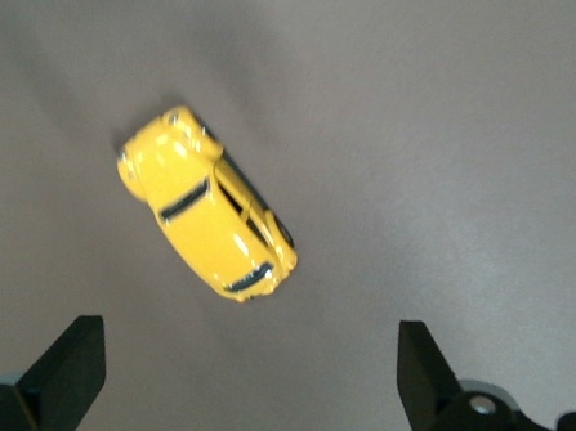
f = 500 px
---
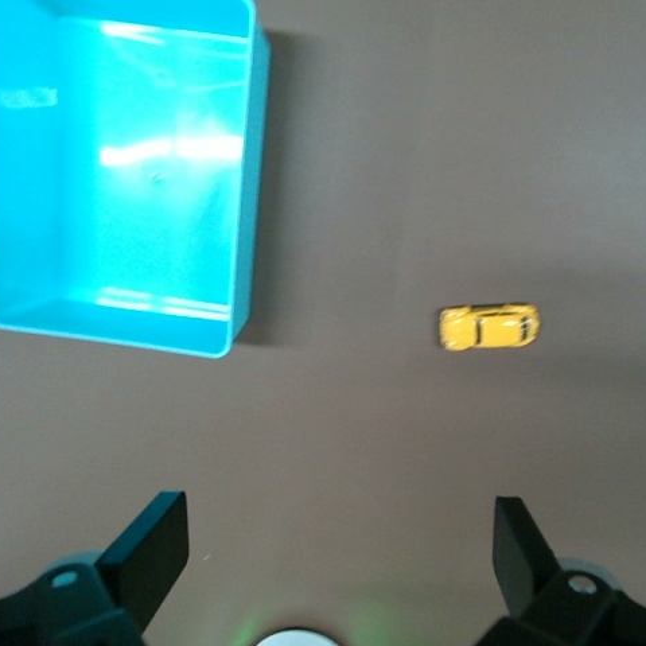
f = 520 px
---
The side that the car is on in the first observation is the left.
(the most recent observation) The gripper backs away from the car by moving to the left.
